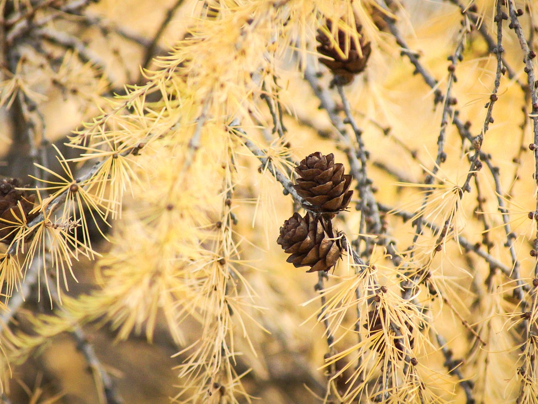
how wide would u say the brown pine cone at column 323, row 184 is roughly 2.6 cm
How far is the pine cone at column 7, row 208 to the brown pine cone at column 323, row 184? roughly 14.3 cm
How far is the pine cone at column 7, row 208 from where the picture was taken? roughly 22.3 cm
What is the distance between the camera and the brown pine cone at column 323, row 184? roughly 19.8 cm
